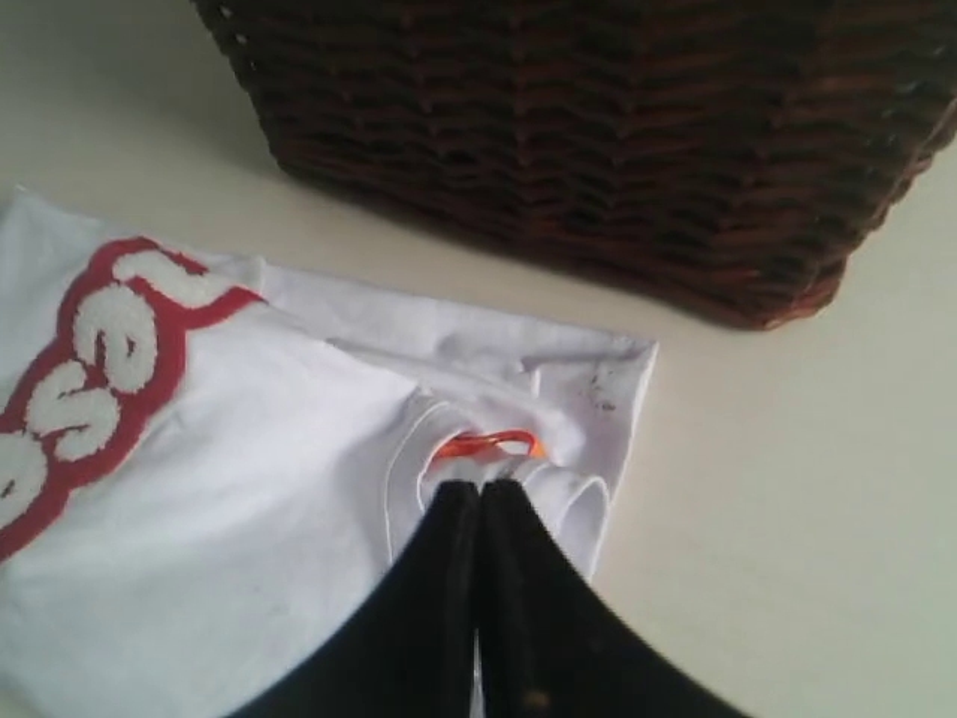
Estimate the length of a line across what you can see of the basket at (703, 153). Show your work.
True size ~ 26.9 cm
Edges: (280, 163), (927, 163)
Size in pixels = 927 - 280 = 647 px
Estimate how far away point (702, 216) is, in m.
0.27
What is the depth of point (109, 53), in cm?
43.1
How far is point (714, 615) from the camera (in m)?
0.28
